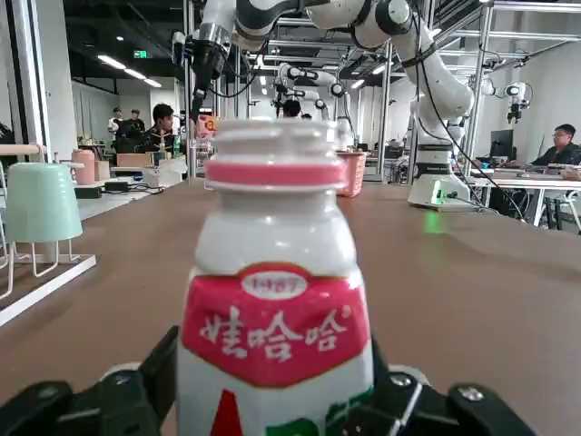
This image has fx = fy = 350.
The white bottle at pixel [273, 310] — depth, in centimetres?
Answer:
8.3 centimetres
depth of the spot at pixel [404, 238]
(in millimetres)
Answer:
767 millimetres
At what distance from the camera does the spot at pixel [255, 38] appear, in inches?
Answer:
34.6 inches
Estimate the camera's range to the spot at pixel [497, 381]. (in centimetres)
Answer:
29.8 centimetres
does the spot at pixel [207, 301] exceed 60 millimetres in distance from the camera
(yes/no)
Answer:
yes
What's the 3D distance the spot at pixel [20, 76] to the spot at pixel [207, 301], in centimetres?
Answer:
72.1 centimetres
